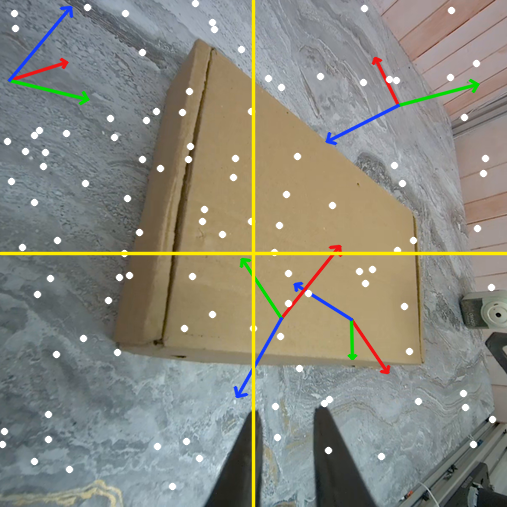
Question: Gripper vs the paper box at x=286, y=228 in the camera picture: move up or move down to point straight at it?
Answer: Up.

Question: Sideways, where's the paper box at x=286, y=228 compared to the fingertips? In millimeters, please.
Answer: Right by 1mm.

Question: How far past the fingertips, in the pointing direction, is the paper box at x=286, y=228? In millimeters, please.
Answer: About 114mm.

